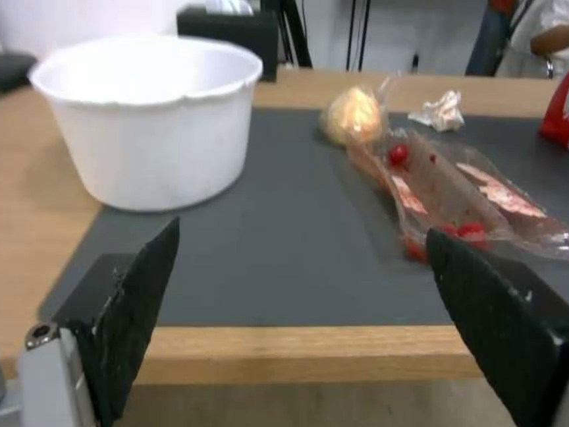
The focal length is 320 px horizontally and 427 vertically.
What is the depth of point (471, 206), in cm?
30.7
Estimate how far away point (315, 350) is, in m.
0.224
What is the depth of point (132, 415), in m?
1.055
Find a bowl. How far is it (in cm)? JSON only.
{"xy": [149, 118], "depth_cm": 26.6}
